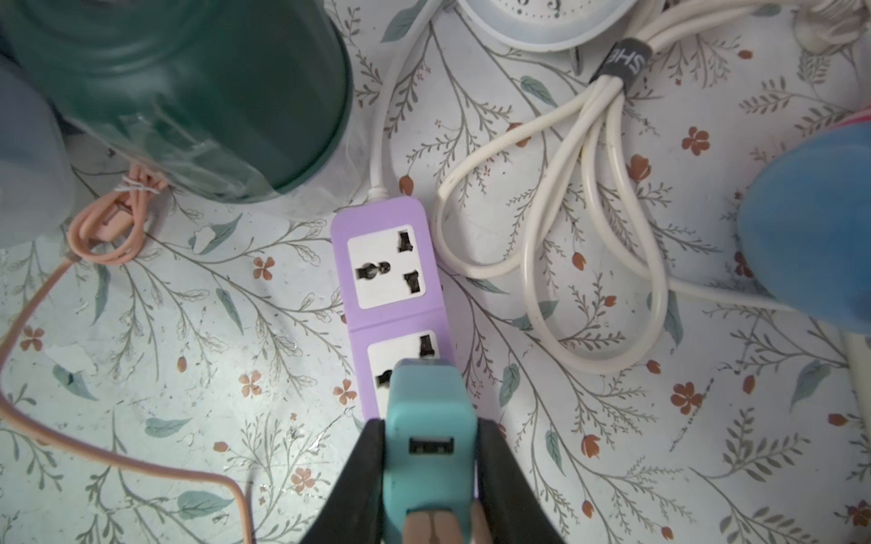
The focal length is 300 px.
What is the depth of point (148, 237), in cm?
18.3
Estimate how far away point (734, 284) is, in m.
0.178
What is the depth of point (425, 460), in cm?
8.3
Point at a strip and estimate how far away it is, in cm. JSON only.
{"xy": [384, 216], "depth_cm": 15.2}
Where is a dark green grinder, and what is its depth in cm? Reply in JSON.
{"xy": [188, 94], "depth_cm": 8.0}
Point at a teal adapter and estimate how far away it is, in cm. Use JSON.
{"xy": [426, 400], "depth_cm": 8.6}
